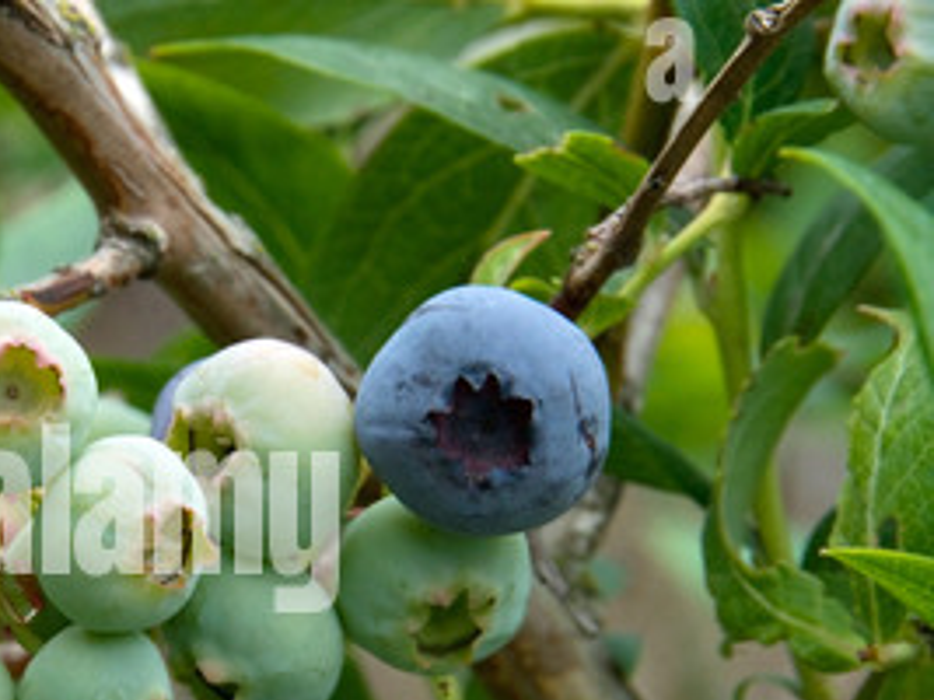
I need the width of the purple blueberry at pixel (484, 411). 15 mm.
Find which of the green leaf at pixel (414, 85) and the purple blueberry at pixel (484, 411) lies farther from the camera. The green leaf.
